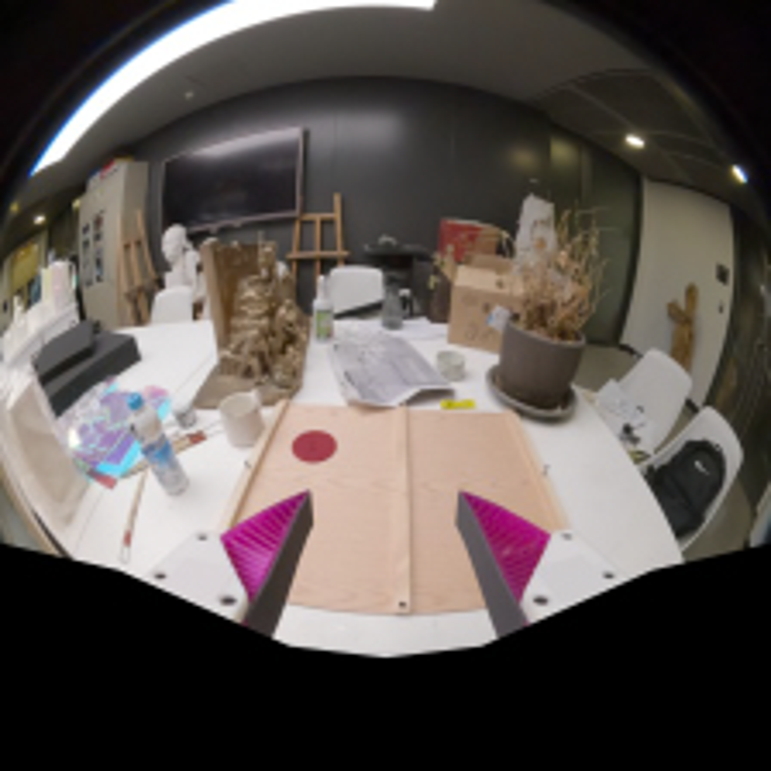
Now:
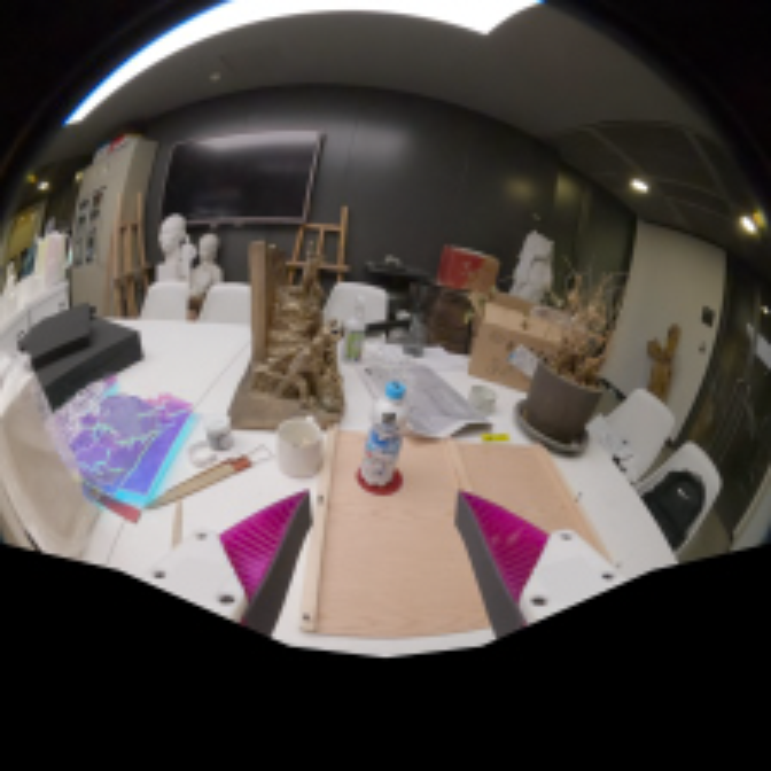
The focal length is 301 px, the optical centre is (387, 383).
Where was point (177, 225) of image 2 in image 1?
[177, 235]
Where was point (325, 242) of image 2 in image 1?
[322, 231]
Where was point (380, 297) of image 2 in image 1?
[376, 277]
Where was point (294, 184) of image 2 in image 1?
[285, 180]
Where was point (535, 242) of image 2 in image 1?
[533, 206]
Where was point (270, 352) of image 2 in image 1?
[231, 338]
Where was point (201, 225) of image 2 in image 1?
[201, 231]
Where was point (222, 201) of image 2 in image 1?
[217, 206]
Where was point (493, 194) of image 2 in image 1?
[486, 163]
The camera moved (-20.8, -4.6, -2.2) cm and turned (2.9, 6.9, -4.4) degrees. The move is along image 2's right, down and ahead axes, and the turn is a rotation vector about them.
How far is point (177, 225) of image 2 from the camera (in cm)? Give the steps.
Same point in image 1: (177, 235)
Lens distortion: too large to triangulate
Depth ≈ 171.6 cm
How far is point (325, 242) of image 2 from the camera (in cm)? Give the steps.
Same point in image 1: (322, 231)
Lens distortion: too large to triangulate
Depth ≈ 232.1 cm
